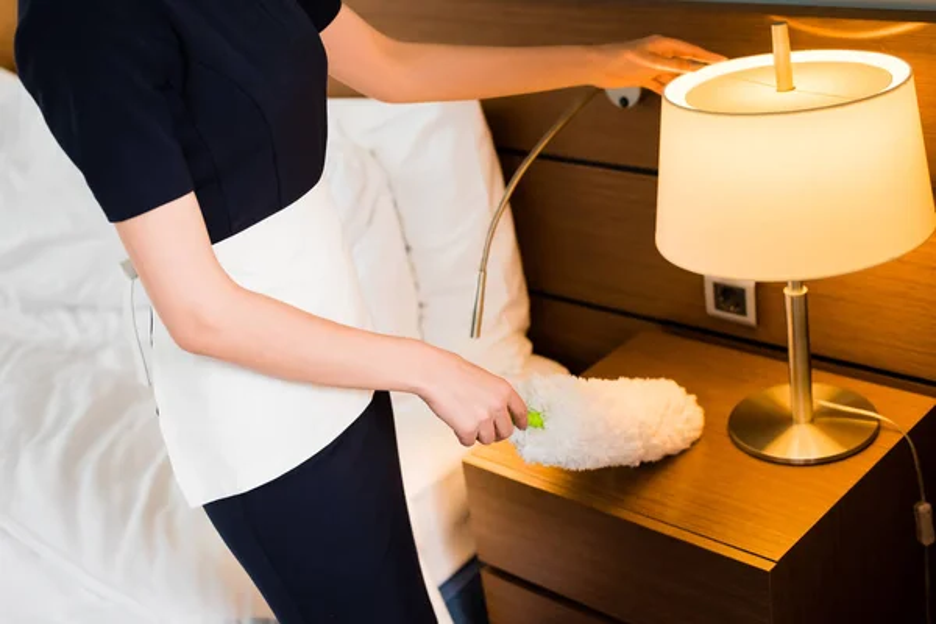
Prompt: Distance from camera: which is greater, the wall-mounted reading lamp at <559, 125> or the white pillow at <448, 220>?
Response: That would be the white pillow.

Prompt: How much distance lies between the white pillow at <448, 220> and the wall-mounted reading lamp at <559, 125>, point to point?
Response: Looks like 49.4 centimetres.

